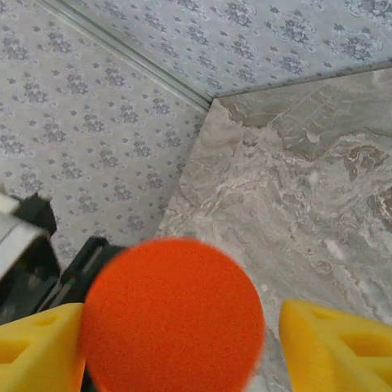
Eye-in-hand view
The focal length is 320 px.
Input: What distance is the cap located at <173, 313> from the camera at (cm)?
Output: 8.7 centimeters
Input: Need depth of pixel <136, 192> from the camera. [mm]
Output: 787 millimeters
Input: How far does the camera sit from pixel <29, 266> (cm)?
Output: 11.9 centimeters
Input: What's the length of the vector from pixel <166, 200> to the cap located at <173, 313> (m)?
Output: 0.749 meters
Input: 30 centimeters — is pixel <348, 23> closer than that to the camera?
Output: nope
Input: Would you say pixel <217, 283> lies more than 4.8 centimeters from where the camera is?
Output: yep
